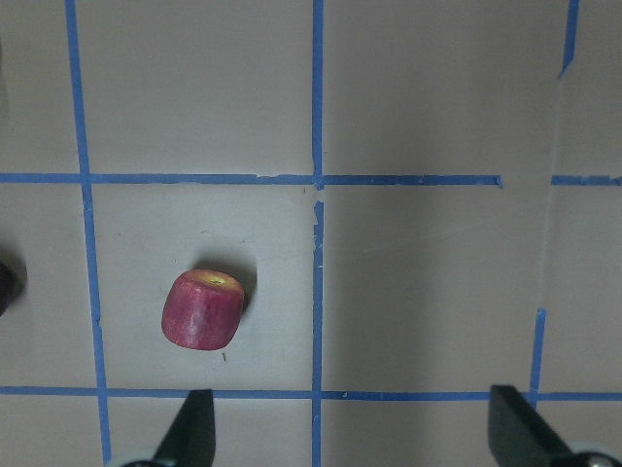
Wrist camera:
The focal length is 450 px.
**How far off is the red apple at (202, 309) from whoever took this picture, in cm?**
Roughly 41.4 cm.

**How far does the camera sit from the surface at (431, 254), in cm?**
I'd say 47.0 cm.

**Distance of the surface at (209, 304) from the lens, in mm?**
About 415 mm from the camera.

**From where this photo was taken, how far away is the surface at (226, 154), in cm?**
It's roughly 45.4 cm from the lens.

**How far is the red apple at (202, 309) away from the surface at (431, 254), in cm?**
Straight line: 23.7 cm.

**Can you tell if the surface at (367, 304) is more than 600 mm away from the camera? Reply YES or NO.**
NO.

